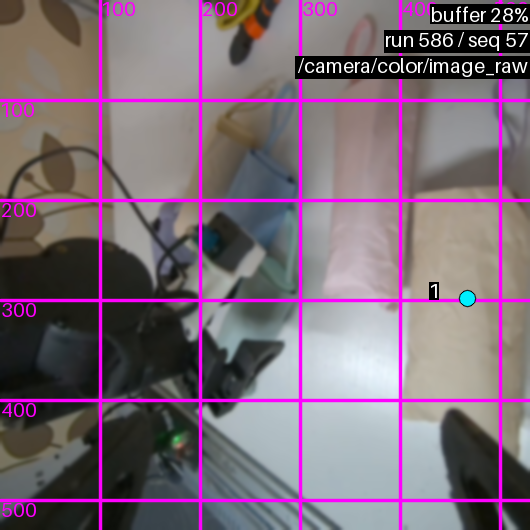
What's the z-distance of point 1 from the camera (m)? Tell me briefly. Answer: From where the picture was taken, point 1 is about 0.196 metres away.
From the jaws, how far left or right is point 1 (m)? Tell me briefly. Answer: Compared with the fingertips, point 1 sits off to the side by 0.114 metres right.
